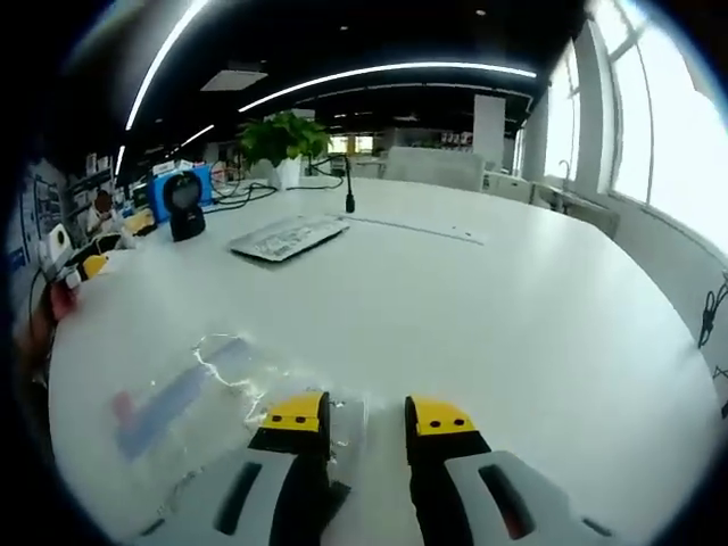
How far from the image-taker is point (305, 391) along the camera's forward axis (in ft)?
0.418

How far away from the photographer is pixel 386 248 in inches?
12.39

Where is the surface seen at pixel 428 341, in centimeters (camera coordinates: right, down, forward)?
(3.6, 4.4, 17.0)

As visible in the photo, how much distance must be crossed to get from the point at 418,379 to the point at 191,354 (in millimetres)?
169

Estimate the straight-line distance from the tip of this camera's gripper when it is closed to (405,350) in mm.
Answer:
36

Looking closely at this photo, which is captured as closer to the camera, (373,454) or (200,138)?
(373,454)

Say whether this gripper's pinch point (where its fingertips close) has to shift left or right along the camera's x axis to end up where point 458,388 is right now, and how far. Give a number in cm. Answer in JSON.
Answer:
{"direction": "right", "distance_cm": 3.9}

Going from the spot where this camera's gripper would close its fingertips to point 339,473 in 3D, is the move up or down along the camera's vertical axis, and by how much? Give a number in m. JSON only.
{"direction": "down", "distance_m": 0.035}

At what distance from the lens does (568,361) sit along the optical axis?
0.466 ft

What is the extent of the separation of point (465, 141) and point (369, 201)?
5466mm

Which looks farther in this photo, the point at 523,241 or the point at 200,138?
the point at 200,138

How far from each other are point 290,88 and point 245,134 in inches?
171.82

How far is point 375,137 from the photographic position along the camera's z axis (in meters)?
4.977

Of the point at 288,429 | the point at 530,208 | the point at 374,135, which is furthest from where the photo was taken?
the point at 374,135

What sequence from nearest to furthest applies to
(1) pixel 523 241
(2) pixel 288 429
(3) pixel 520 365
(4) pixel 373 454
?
(2) pixel 288 429
(4) pixel 373 454
(3) pixel 520 365
(1) pixel 523 241

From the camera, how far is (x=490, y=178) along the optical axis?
8.031 feet

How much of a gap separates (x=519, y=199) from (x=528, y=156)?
9.548 ft

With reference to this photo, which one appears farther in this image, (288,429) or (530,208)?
(530,208)

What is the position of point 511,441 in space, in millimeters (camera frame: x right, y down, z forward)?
(73, 89, 96)

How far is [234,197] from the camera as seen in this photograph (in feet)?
2.356

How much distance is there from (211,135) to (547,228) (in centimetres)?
693.3

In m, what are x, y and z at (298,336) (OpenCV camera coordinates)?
(-0.059, 0.041, 0.170)

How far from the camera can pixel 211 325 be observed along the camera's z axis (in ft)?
0.556

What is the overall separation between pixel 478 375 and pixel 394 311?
8.8cm

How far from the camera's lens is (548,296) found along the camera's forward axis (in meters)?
0.222

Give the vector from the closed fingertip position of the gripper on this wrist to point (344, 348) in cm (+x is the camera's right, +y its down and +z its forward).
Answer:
(-3.5, -0.9, 3.5)

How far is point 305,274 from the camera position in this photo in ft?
0.818
